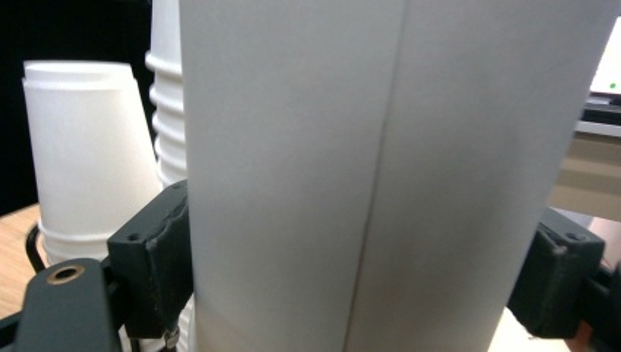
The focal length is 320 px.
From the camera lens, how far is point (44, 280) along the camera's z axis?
60mm

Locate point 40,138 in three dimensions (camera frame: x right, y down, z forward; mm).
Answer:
(-167, -23, 196)

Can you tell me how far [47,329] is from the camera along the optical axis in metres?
0.049

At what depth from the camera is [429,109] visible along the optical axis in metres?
0.042

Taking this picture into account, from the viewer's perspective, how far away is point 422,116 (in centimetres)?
4.2

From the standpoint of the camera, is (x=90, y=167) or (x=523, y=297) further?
(x=90, y=167)

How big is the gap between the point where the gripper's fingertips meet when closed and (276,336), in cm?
6.0

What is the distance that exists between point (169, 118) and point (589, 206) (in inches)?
69.73

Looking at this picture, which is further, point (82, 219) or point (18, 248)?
point (18, 248)

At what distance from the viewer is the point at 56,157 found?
196mm

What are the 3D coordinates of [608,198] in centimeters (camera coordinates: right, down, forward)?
(126.3, 9.8, 133.7)

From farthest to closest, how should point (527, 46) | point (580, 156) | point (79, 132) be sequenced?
point (580, 156) > point (79, 132) > point (527, 46)

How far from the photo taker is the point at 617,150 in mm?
1269

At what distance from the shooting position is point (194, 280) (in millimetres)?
74

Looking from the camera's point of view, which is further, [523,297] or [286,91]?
[523,297]

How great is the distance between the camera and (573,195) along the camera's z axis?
138.0 centimetres

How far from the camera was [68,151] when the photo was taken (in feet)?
0.643

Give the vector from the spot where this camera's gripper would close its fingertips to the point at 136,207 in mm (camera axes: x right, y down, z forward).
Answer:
(-131, 16, 112)

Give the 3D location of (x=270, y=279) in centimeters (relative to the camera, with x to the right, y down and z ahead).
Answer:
(-0.7, 1.8, 5.6)

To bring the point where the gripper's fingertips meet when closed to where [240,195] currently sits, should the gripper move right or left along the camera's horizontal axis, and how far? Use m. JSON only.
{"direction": "left", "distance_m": 0.020}

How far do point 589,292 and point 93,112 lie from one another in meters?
0.241

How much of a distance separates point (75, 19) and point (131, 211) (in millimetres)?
1156

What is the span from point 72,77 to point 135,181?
0.241ft

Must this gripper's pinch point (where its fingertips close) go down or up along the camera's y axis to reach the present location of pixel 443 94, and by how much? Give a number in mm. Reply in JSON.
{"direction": "up", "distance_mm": 17}

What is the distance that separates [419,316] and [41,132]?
0.776ft

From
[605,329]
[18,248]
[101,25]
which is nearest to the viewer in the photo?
[605,329]

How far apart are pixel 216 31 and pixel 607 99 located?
205.1 cm
